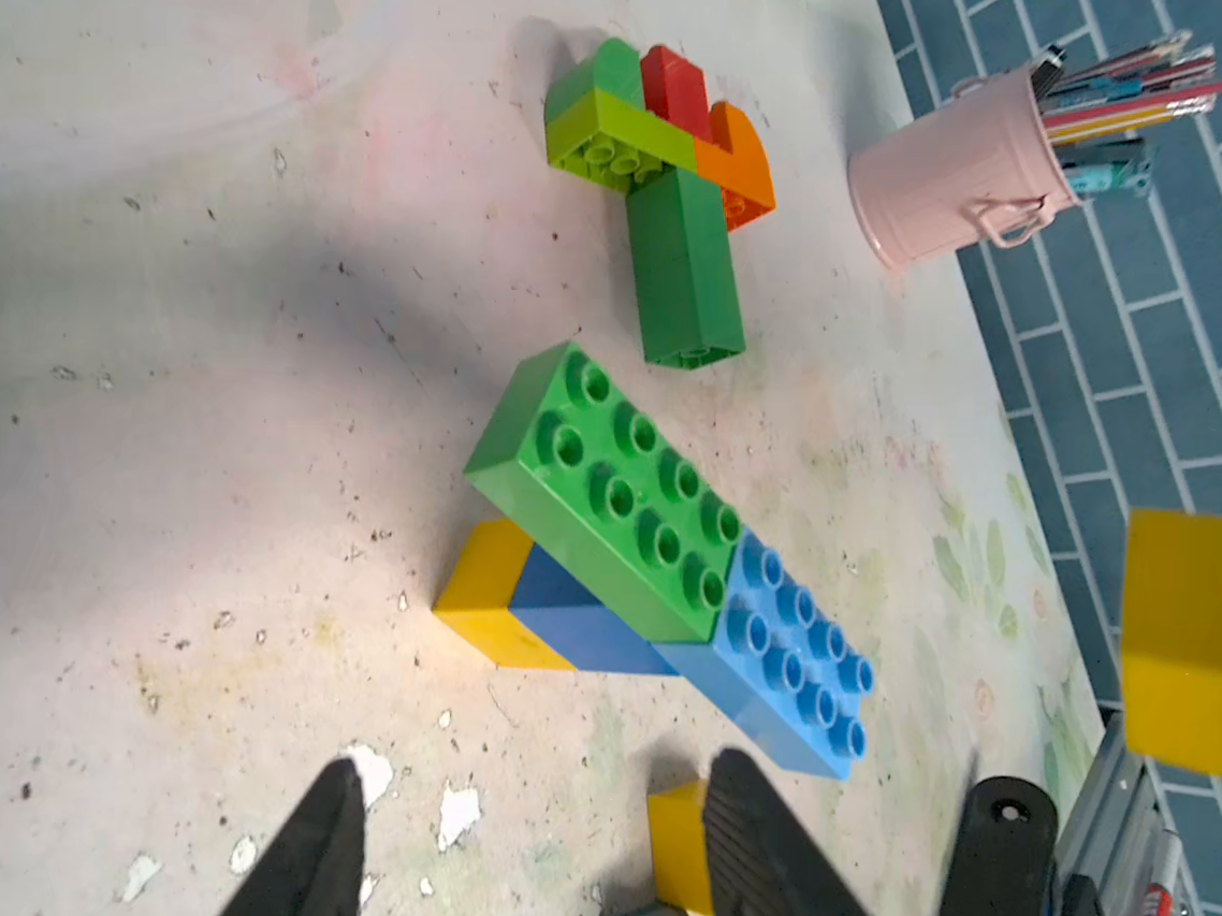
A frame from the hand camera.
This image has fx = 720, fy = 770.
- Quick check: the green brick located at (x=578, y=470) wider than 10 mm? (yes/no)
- yes
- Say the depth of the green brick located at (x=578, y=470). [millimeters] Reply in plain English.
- Somewhere near 148 mm.
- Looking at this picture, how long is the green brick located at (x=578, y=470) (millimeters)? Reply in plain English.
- 68 mm or so.
